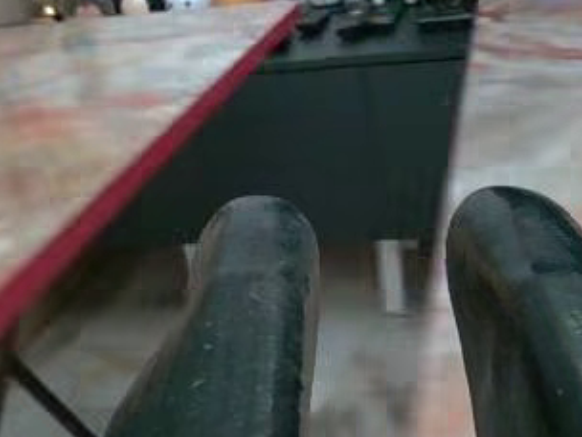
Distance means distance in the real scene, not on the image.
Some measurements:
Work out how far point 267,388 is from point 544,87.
It's about 20.7 inches.
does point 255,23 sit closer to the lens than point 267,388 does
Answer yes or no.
No.
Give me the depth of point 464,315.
The depth is 3.8 inches.
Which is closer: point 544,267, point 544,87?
Should be point 544,267.
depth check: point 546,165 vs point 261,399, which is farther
Point 546,165 is deeper.
